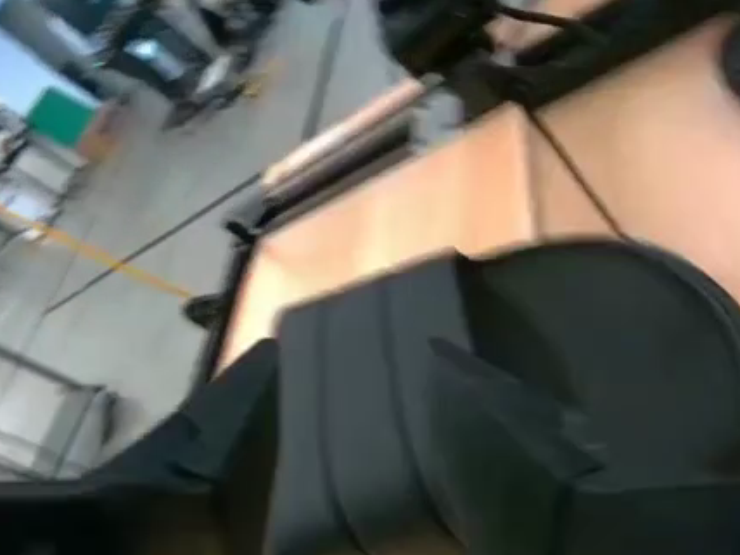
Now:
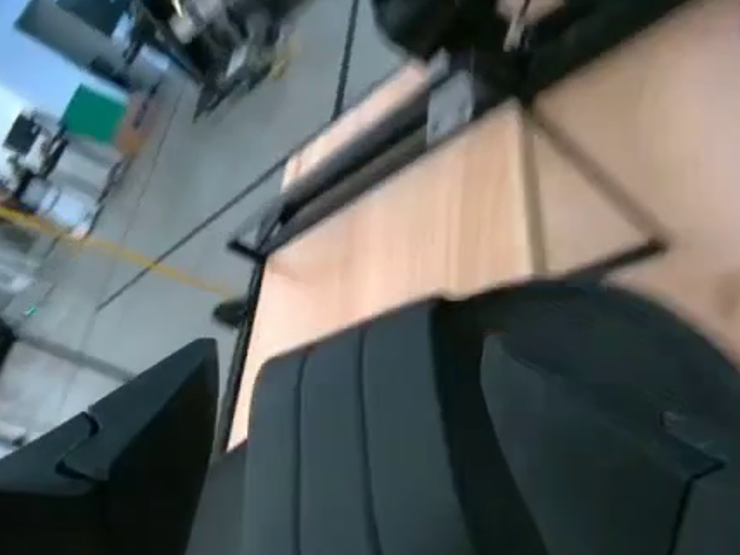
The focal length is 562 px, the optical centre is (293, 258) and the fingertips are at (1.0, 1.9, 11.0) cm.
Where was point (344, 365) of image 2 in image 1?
[371, 313]
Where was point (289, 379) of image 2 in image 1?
[310, 324]
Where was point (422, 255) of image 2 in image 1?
[425, 232]
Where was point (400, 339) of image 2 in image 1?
[428, 286]
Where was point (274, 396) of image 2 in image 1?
[296, 339]
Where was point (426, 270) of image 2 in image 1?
[434, 246]
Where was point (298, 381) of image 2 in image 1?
[319, 325]
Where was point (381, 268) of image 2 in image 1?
[381, 246]
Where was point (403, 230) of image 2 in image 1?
[407, 212]
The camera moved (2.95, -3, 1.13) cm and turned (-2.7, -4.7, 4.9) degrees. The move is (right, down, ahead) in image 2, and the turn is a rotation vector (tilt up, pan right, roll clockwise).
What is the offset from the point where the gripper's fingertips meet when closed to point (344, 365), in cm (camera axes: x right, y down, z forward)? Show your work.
Same point in image 1: (371, 313)
Lens distortion: small
Corrected for the turn = (371, 313) rotated by (2.7, 4.7, -4.9) degrees = (422, 278)
Disparity in y = 278 − 365 = -87 px
Pixels from centre = 278 − 258 = 20 px
Depth = (focal length × move down − pixels from centre × move ahead) / disparity = (562 × (-3) − 20 × 1.13) / (-87) = (-1686 − 22.6) / (-87) = -1708.6 / (-87) = 19.6 cm
Right of the camera = (x − centre x) × depth / focal length = (344 − 293) × 19.6 / 562 = 1.8 cm
Down from the camera = (y − centre y) × depth / focal length = (365 − 258) × 19.6 / 562 = 3.7 cm
From the fingertips = (right, down, depth) − fingertips = (1.8, 3.7, 19.6) − (1.0, 1.9, 11.0) = (0.8, 1.8, 8.6) cm
Between the fingers? no
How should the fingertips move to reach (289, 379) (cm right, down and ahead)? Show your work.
Same point in image 1: (310, 324)
Lens distortion: small
Corrected for the turn = (310, 324) rotated by (2.7, 4.7, -4.9) degrees = (361, 294)
Disparity in y = 294 − 379 = -85 px
Pixels from centre = 294 − 258 = 36 px
Depth = (focal length × move down − pixels from centre × move ahead) / disparity = (562 × (-3) − 36 × 1.13) / (-85) = (-1686 − 40.68) / (-85) = -1726.68 / (-85) = 20.3 cm
Right of the camera = (x − centre x) × depth / focal length = (289 − 293) × 20.3 / 562 = -0.1 cm
Down from the camera = (y − centre y) × depth / focal length = (379 − 258) × 20.3 / 562 = 4.4 cm
From the fingertips = (right, down, depth) − fingertips = (-0.1, 4.4, 20.3) − (1.0, 1.9, 11.0) = (-1.1, 2.5, 9.3) cm
Between the fingers? no
